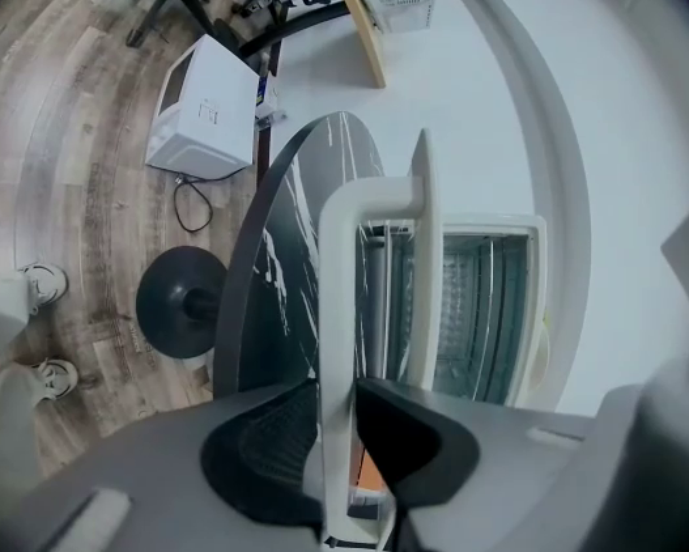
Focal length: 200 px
Prompt: Is the spot at [456, 134] set back farther from the camera than the spot at [335, 264]?
Response: Yes.

Prompt: What's the distance between the spot at [196, 338] and the spot at [341, 138]? Measure in inches.
Response: 31.6 inches.

Prompt: Is the spot at [196, 338] or is the spot at [328, 165] the farther one from the camera?
Response: The spot at [196, 338].

Prompt: What is the depth value of the spot at [341, 138]? Measure in inches.
Response: 6.9 inches.

